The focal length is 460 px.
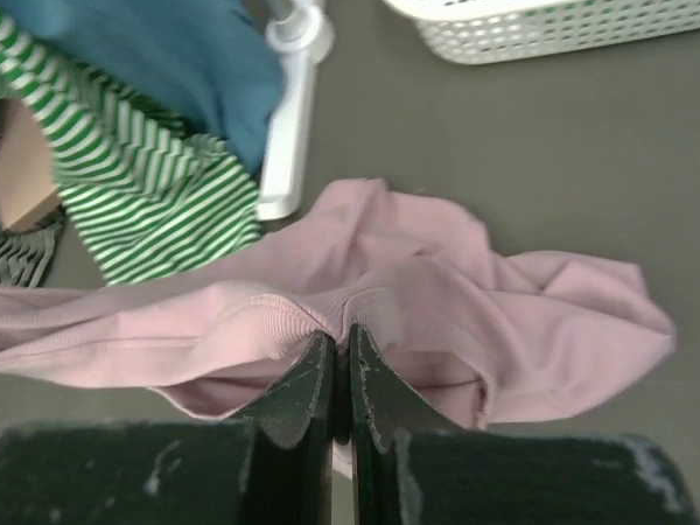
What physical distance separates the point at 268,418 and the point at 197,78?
33.0 cm

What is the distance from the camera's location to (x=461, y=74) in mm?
380

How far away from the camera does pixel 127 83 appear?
0.313 m

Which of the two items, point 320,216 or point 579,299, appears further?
point 320,216

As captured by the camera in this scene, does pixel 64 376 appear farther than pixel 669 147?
No

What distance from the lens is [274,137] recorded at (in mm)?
406

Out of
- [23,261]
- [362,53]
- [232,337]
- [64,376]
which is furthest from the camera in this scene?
[23,261]

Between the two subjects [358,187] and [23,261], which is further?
[23,261]

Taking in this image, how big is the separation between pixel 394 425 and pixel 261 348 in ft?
0.319

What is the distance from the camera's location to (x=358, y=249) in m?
0.340

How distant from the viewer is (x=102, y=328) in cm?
22.7

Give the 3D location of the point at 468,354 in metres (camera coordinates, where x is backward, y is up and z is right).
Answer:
(-0.261, -0.053, 0.068)

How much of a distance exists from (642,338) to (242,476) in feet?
0.961

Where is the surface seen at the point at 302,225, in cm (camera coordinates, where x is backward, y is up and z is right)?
(-35.3, 2.8, -3.6)

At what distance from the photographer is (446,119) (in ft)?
1.226

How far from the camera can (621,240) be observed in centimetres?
30.5

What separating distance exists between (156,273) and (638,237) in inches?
15.11

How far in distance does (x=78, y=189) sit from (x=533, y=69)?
16.40 inches

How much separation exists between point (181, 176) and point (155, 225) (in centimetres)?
7.3

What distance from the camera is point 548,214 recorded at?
326 millimetres

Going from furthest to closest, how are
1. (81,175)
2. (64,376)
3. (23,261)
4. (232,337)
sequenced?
(23,261), (81,175), (64,376), (232,337)

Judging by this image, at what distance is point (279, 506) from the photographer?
41mm

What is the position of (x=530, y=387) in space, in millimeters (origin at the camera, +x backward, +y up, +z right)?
(-274, -76, 110)
